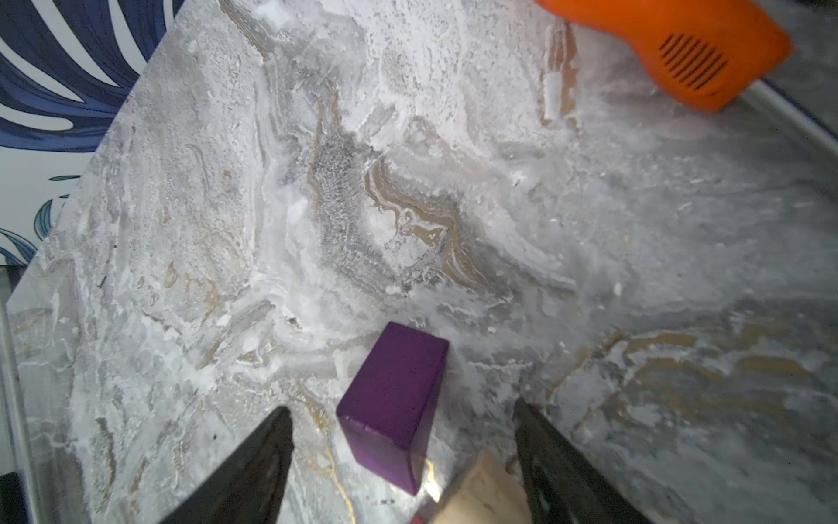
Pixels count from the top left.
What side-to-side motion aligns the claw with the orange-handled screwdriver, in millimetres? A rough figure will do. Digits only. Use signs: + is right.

89

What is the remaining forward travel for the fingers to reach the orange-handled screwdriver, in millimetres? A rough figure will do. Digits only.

42

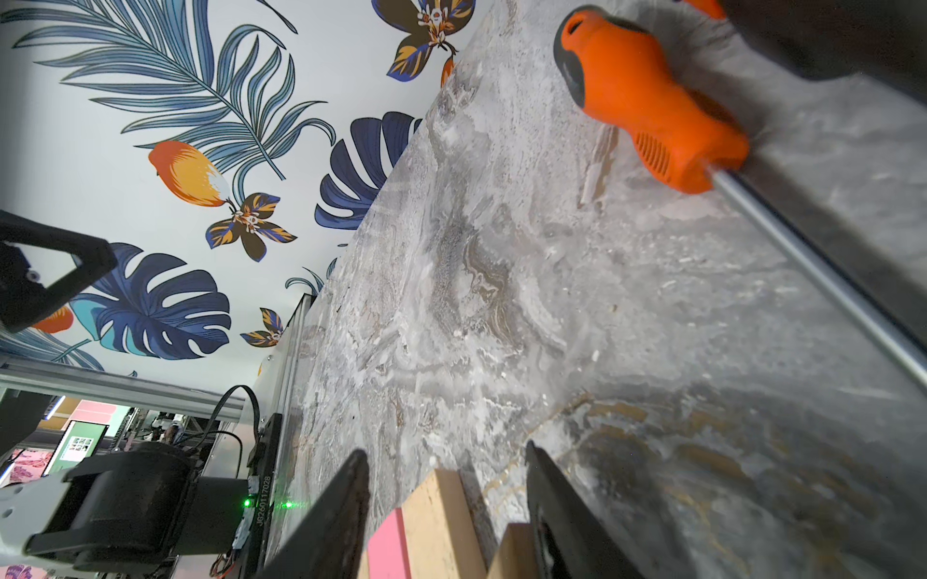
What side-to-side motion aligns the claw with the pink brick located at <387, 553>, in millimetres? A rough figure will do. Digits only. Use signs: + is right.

-28

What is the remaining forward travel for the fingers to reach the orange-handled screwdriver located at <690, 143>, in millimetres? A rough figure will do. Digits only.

38

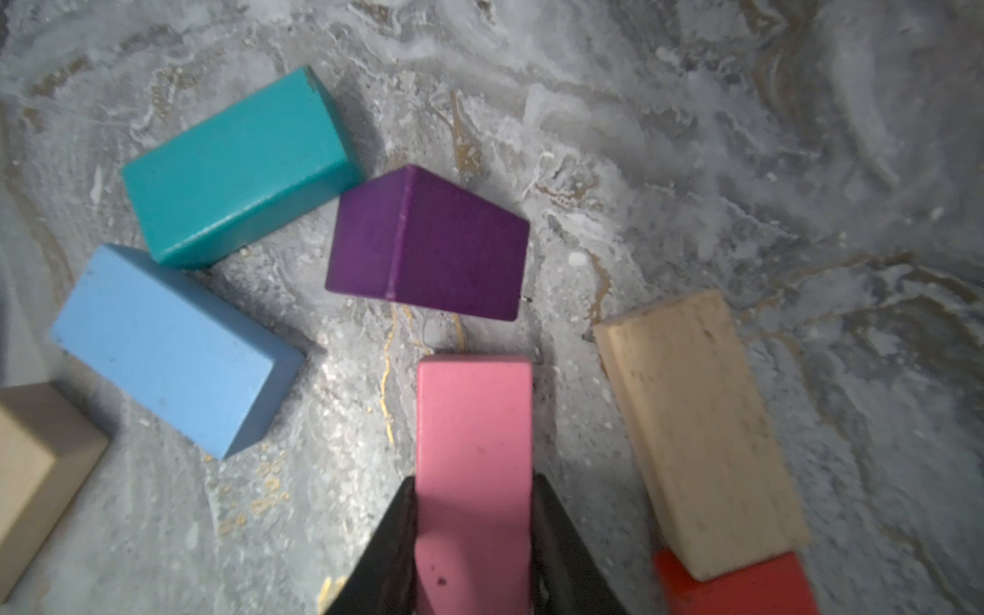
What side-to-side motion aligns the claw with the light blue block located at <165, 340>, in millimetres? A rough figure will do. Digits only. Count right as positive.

-79

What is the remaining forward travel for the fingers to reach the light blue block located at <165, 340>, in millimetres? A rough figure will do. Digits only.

10

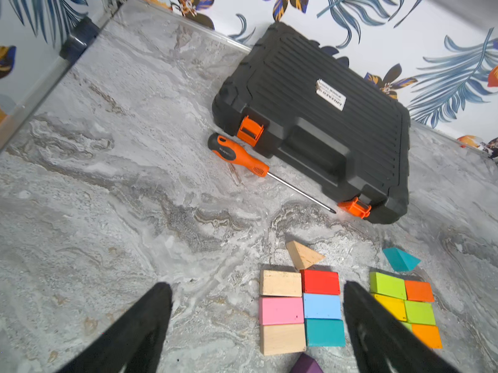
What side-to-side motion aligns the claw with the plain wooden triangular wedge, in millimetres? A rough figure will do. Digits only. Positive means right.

72

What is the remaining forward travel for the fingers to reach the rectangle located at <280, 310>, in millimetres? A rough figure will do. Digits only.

113

